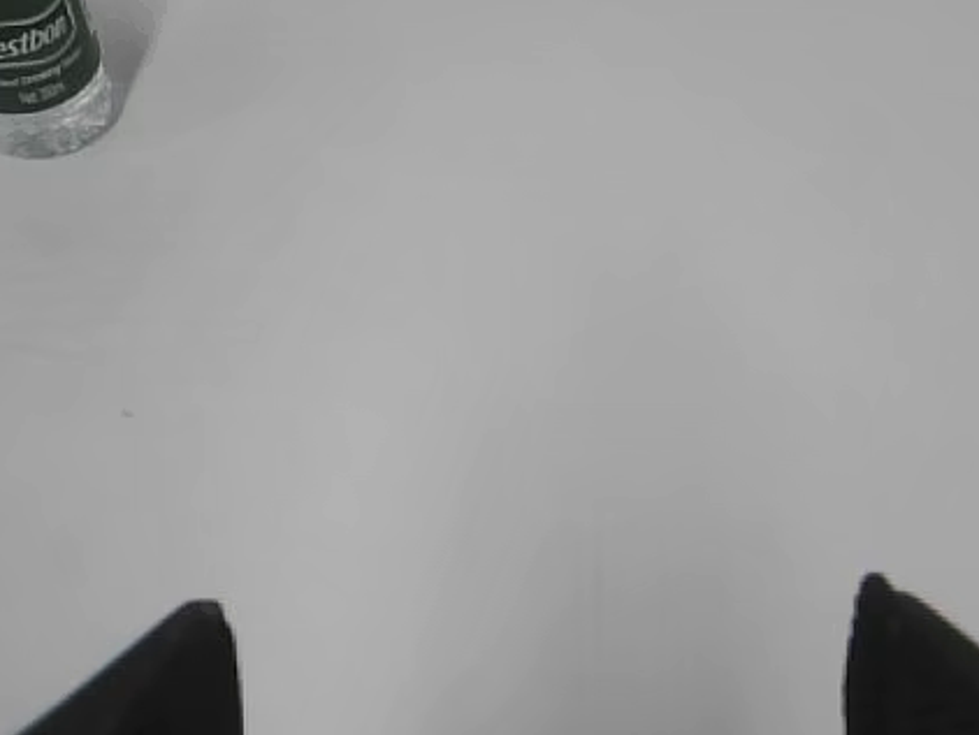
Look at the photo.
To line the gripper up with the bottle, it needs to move 7.3 inches to the left.
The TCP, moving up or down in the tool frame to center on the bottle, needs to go 1.4 inches up.
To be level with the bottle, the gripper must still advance 13.0 inches.
